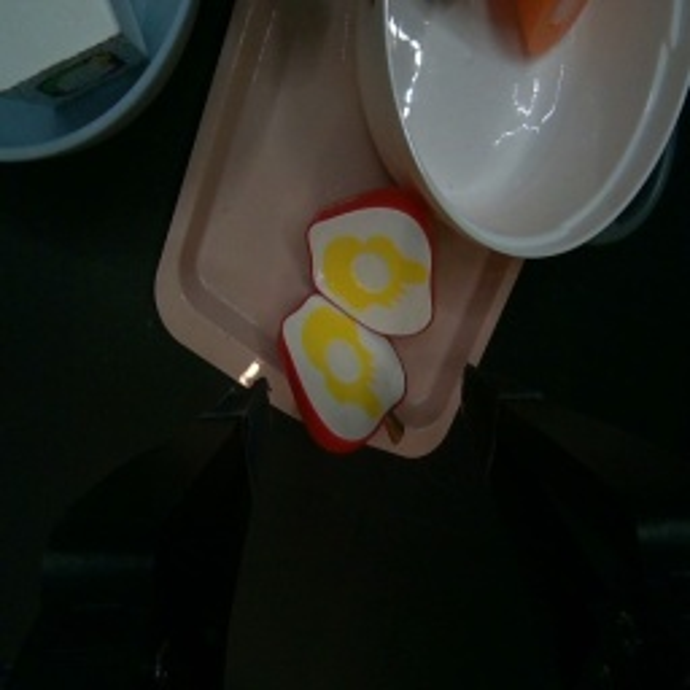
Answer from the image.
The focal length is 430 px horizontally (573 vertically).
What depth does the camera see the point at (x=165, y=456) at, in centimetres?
9.5

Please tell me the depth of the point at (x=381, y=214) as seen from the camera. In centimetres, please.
17.5

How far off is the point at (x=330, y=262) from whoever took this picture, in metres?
0.182

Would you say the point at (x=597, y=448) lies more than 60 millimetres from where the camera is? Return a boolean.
true

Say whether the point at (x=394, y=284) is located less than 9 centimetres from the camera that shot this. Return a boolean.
false

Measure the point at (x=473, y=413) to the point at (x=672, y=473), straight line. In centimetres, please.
6.5

